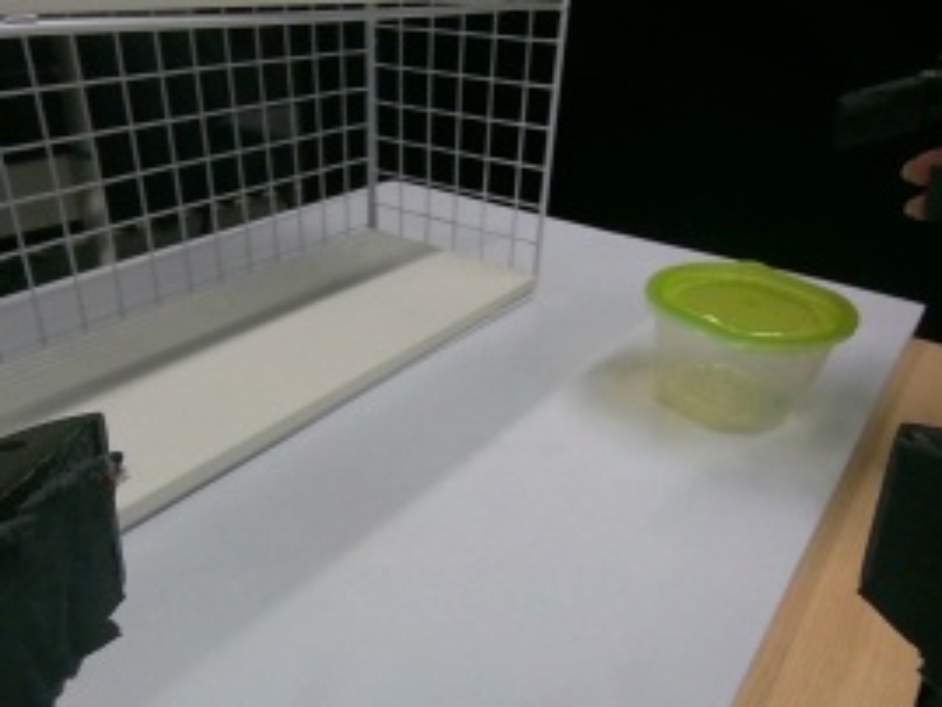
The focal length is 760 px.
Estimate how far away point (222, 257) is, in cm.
56.1
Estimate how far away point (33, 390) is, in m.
0.387
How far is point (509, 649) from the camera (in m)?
0.274
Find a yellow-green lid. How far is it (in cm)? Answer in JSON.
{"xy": [751, 302], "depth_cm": 40.2}
